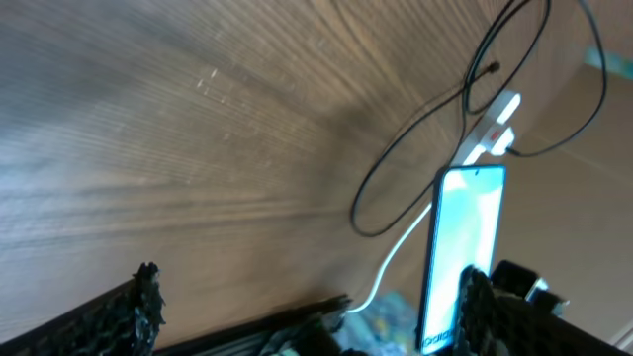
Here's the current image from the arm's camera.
* **fingertips to the phone:** 19 cm
